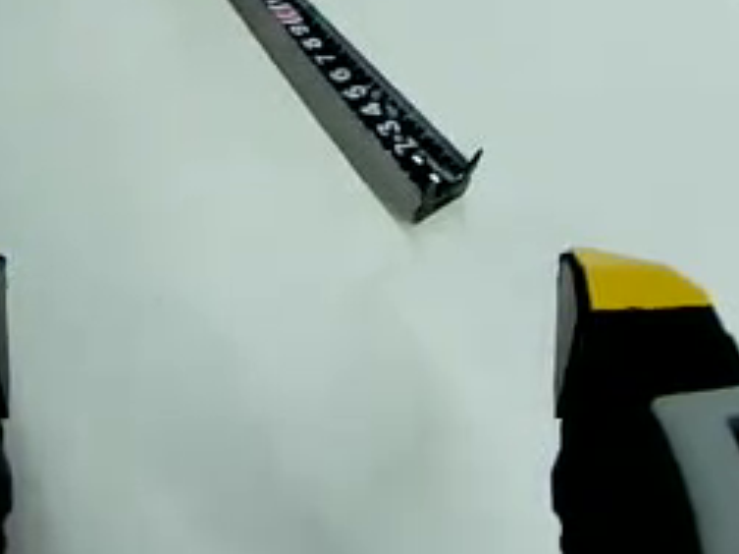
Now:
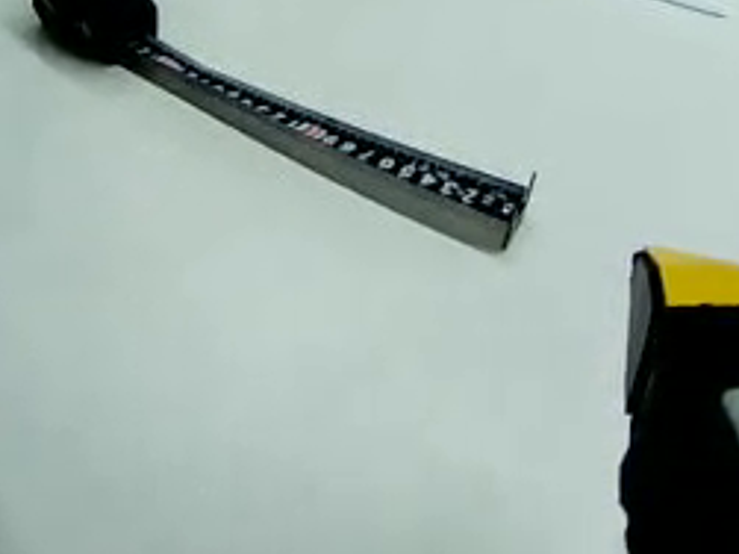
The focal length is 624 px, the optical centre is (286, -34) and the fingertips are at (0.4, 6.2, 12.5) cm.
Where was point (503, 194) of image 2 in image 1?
[443, 159]
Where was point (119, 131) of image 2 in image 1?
out of view
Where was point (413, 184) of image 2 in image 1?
[353, 109]
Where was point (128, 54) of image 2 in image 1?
out of view
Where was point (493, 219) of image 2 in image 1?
[413, 184]
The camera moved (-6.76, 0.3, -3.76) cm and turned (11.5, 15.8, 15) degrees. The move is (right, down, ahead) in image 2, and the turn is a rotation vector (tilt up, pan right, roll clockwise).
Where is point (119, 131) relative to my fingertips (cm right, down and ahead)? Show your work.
Match in image 1: out of view, so can't triangulate
Estimated depth ≈ 29.6 cm
Right of the camera ≈ -8.4 cm
Down from the camera ≈ 8.2 cm
Offset = (right, down, depth) − fingertips = (-8.4, 8.2, 29.6) − (0.4, 6.2, 12.5) = (-8.8, 2.0, 17.1) cm
Between the fingers? no
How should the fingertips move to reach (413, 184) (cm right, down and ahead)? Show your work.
Match in image 1: (353, 109)
Lens distortion: small
With the camera's turn undone = (353, 109) rotated by (-11.5, -15.8, -15) degrees = (235, 247)
Parallax in x = 235 − 413 = -178 px
Pixels from centre = 235 − 286 = -51 px
Depth = (focal length × move right − pixels from centre × move ahead) / parallax = (624 × (-6.76) − (-51) × (-3.76)) / (-178) = (-4218.24 − 191.76) / (-178) = -4410 / (-178) = 24.8 cm
Right of the camera ≈ 5.3 cm
Down from the camera ≈ 9.2 cm
Offset = (right, down, depth) − fingertips = (5.3, 9.2, 24.8) − (0.4, 6.2, 12.5) = (4.9, 3.0, 12.3) cm
Between the fingers? no
